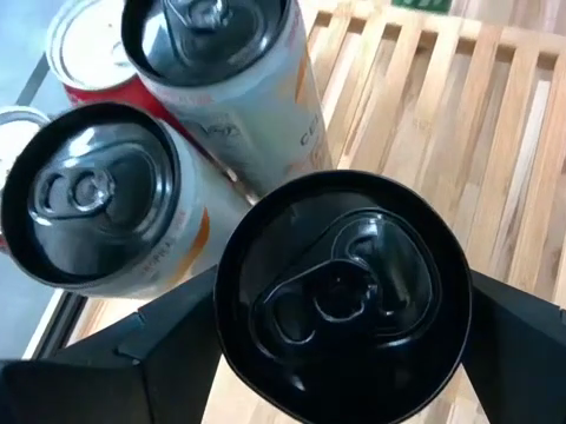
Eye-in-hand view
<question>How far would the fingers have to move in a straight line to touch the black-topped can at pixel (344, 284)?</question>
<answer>30 mm</answer>
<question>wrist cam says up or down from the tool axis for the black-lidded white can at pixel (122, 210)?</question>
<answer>Up</answer>
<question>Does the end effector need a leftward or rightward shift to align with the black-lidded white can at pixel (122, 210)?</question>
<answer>Left</answer>
